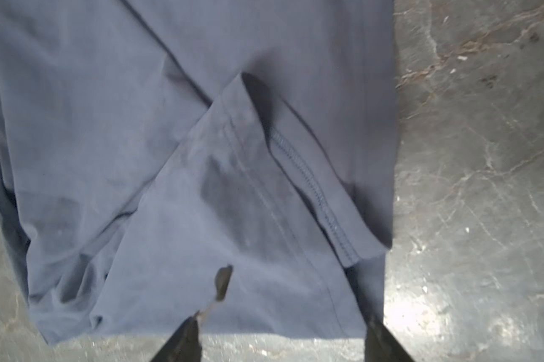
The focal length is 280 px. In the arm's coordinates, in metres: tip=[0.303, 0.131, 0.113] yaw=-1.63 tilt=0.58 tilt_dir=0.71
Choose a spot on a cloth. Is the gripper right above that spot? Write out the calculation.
Cloth: pixel (181, 59)
Where the gripper would land: (347, 243)
Error right in the image ≈ -0.127 m
Error up in the image ≈ 0.123 m
Image right, in the arm's axes = (cos(yaw), sin(yaw)) = (cos(-1.63), sin(-1.63)) = (-0.059, -0.998)
Image up, in the arm's axes = (-sin(yaw), cos(yaw)) = (0.998, -0.059)
Move = error right * image right + error up * image up = -0.127 * (-0.059, -0.998) + 0.123 * (0.998, -0.059) = (0.130, 0.119) m
Target = tip + move = (0.303, 0.131) + (0.130, 0.119) = (0.433, 0.250) m
Distance to move = sqrt(0.130^2 + 0.119^2) = 0.176 m
Lined up (within 0.02 m)? 0.176 >= 0.02, so no
